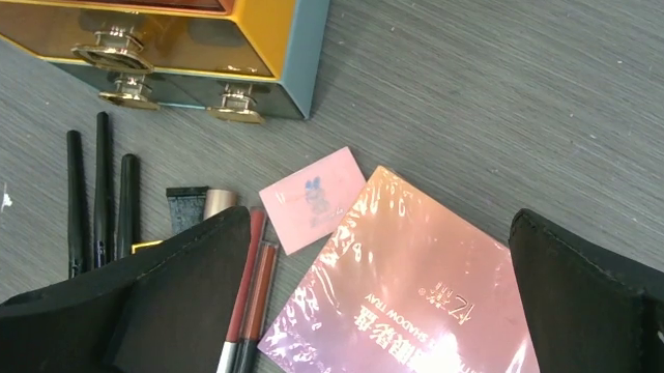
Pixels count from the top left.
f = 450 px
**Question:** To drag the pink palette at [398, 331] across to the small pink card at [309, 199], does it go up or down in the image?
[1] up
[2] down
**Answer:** [1] up

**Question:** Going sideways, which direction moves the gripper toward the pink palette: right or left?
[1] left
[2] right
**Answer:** [2] right

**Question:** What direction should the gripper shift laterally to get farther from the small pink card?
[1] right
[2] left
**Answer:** [1] right

